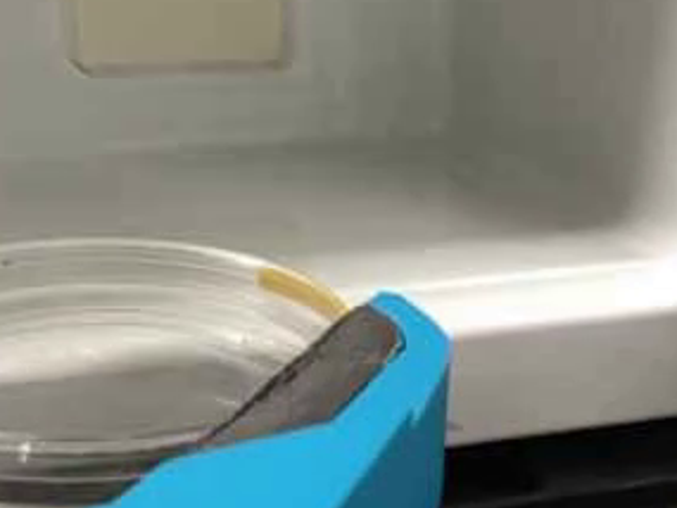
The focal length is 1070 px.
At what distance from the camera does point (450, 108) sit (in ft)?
1.713

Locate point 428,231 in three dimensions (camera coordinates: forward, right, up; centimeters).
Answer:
(34.2, 2.9, 0.7)

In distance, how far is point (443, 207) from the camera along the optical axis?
0.372 m

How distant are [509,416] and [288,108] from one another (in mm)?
286

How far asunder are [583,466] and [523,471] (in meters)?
0.015

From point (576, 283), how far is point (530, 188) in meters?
0.114

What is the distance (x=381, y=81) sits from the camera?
1.702 ft

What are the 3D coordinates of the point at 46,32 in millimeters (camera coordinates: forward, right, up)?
(489, -132, 100)

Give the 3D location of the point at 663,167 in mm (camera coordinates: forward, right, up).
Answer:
(310, 96, 25)

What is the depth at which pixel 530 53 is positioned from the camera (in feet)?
1.363

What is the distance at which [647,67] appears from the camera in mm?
321

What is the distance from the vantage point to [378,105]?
52.1 cm

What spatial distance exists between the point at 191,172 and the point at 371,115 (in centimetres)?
11.3

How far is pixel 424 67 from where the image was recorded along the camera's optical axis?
51.9 centimetres

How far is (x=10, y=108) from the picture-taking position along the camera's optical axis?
49.6 cm

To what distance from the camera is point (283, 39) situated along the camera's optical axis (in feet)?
1.667

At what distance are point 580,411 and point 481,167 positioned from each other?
182 mm
